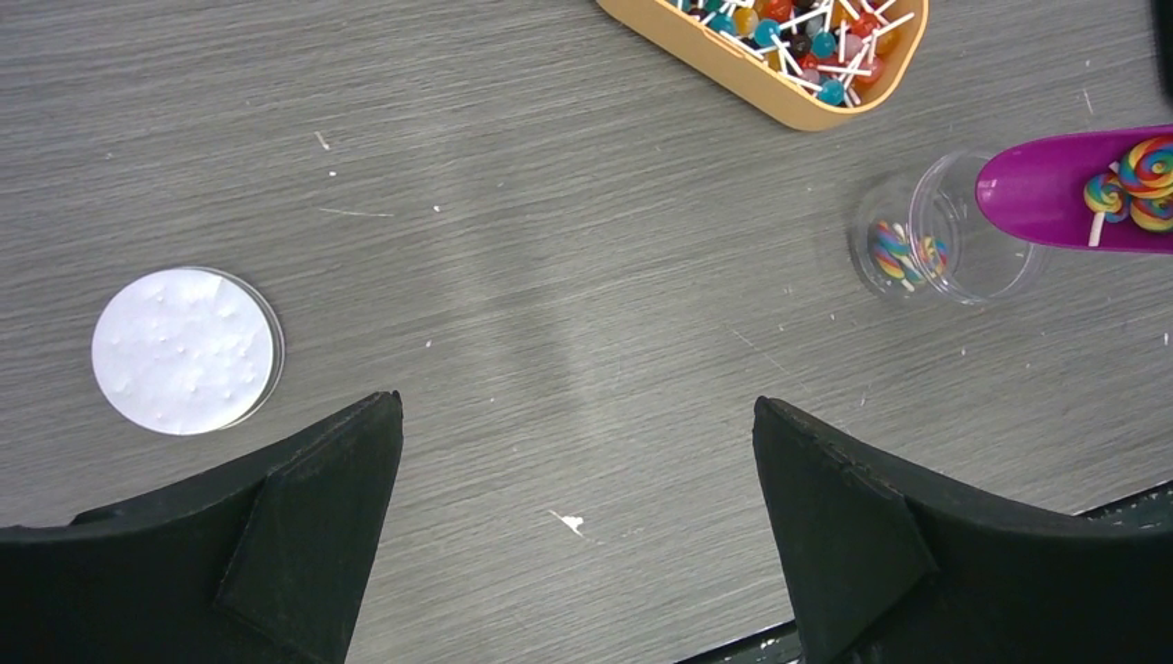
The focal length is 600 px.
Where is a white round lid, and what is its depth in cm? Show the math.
Pixel: (188, 345)
Edge pixels: (187, 267), (187, 433)
Span in pixels = 433 - 267 = 166 px
Actual span ≈ 8.2 cm
Depth = focal length · actual span / span in pixels = 600 · 8.2 / 166 = 29.6 cm
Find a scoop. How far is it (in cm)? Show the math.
Pixel: (1032, 179)
Edge pixels: (1074, 134), (1074, 248)
Span in pixels = 248 - 134 = 114 px
Actual span ≈ 5.1 cm
Depth = focal length · actual span / span in pixels = 600 · 5.1 / 114 = 26.8 cm
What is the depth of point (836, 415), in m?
0.37
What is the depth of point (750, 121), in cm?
35.3
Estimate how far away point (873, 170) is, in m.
0.37
